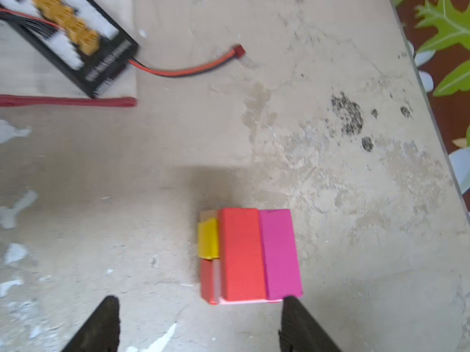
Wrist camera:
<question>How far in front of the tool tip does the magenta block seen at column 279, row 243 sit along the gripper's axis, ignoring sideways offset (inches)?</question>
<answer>The magenta block seen at column 279, row 243: 3.9 in.</answer>
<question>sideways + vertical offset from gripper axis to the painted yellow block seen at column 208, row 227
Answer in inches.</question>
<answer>Shift 0.4 in right and 2.4 in down.</answer>
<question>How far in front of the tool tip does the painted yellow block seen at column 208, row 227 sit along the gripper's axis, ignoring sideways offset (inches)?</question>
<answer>The painted yellow block seen at column 208, row 227: 4.5 in.</answer>
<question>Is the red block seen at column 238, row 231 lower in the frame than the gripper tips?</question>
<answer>No.</answer>
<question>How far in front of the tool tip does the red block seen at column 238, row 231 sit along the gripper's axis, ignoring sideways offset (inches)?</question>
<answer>The red block seen at column 238, row 231: 3.9 in.</answer>
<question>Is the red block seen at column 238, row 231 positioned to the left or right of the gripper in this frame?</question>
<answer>Right for the red block seen at column 238, row 231.</answer>
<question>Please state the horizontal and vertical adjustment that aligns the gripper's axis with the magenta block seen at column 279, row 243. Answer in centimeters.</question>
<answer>It's 6.2 cm right and 6.1 cm down in the gripper's frame.</answer>
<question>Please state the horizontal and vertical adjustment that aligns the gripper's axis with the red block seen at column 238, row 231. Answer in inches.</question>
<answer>The sideways and vertical offset from the gripper's axis to the red block seen at column 238, row 231 is 1.2 in right and 1.9 in down.</answer>
